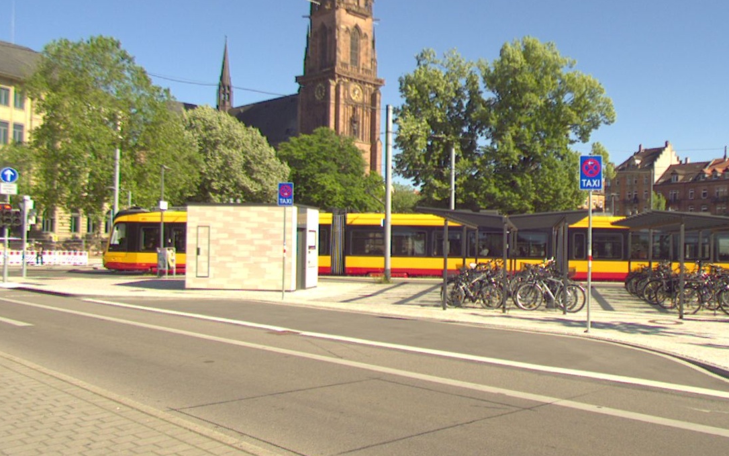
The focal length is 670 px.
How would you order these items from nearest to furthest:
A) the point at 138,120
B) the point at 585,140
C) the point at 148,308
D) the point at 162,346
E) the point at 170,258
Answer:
the point at 162,346, the point at 148,308, the point at 170,258, the point at 585,140, the point at 138,120

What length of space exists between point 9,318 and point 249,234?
880 cm

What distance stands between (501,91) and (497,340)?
50.8 metres

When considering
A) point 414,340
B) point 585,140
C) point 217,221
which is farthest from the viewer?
point 585,140

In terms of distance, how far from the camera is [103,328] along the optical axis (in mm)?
13349

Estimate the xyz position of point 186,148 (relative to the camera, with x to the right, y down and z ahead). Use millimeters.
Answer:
(-17184, -7681, 69399)

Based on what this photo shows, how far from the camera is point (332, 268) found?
3427 cm

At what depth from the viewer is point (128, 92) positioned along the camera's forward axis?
217ft

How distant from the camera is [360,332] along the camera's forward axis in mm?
12538

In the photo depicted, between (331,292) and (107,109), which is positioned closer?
(331,292)

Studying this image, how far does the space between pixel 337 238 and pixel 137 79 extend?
139 feet

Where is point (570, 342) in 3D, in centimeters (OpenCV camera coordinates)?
(340, 184, 1068)

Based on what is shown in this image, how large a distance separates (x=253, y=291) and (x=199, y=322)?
824 centimetres

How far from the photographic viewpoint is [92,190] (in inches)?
2627

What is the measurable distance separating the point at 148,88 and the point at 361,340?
6308 centimetres

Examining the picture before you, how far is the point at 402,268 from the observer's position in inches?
1312

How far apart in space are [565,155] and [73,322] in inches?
2109

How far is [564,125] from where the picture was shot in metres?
58.8

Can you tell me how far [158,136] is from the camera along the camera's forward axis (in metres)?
67.0

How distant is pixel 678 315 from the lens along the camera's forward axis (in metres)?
16.1

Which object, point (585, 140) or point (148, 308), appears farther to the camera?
point (585, 140)

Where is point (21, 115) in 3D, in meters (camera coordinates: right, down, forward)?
(-38.44, -12.40, 82.59)
